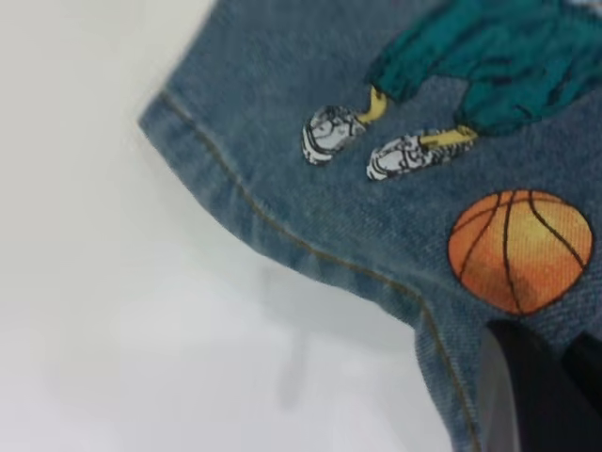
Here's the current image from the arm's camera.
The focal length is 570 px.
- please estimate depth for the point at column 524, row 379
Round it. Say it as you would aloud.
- Ten centimetres
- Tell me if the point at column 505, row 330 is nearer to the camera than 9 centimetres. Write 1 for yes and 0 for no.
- 0
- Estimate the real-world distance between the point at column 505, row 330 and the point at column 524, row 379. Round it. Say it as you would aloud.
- Two centimetres
